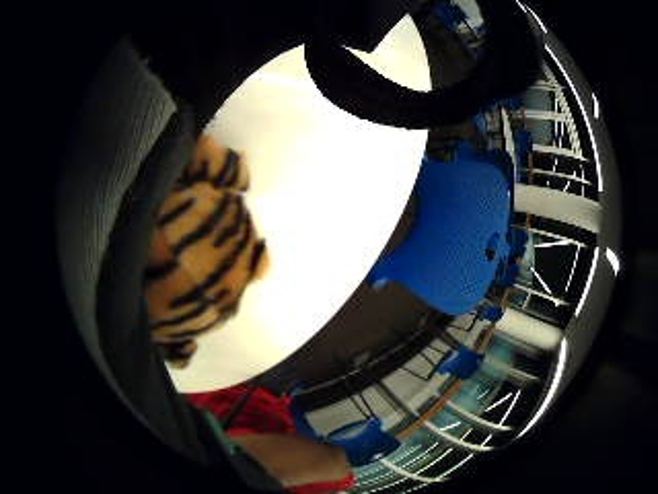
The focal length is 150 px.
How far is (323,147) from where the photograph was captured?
0.329 ft

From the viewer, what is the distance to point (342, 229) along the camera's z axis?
0.433ft

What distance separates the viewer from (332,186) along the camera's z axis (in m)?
0.116

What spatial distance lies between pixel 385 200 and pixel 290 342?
17.0cm

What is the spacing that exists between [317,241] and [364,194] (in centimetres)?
5.8

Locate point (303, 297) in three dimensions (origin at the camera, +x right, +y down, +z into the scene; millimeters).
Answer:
(-27, 52, 129)

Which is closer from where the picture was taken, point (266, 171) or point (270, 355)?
point (266, 171)

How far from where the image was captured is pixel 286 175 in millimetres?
95

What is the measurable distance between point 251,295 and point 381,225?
0.132 meters

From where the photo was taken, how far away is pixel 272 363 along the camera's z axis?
0.131 meters

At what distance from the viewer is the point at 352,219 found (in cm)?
13.4

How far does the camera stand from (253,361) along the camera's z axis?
119 millimetres

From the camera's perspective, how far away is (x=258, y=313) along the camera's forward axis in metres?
0.112

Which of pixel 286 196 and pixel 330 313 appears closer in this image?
pixel 286 196

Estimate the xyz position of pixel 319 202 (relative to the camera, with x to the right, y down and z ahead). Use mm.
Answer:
(-11, -26, 115)

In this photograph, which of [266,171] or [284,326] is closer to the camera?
[266,171]

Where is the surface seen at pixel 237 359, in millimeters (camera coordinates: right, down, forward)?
(-96, 121, 110)

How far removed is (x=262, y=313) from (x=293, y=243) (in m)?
0.065

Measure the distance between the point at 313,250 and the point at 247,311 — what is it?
75mm

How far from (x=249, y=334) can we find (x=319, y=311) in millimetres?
68

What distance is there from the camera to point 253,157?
0.082 metres
